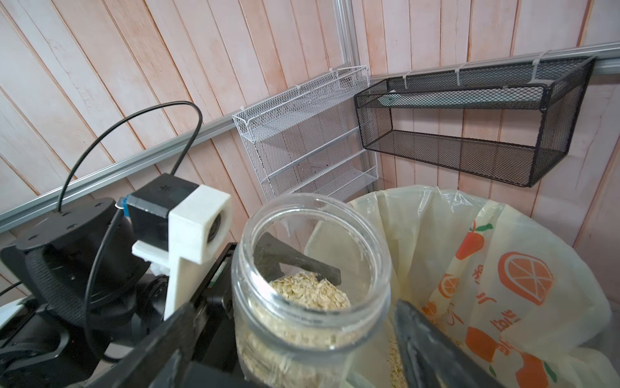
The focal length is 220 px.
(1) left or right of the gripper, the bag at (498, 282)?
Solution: That's right.
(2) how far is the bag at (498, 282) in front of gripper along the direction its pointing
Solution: Something like 12.5 centimeters.
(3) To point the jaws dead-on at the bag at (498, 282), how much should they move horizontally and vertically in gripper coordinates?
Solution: Shift 23.8 centimeters to the right and 11.7 centimeters down.
